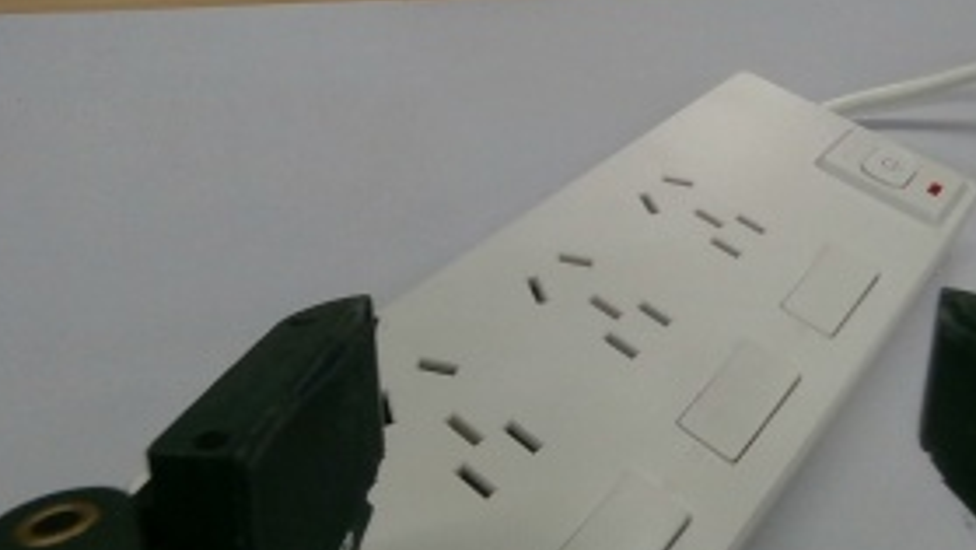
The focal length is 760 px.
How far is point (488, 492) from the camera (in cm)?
13.6
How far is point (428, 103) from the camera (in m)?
0.260
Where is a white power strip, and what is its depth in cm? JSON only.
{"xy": [620, 366], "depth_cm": 15.9}
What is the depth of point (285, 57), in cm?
26.9
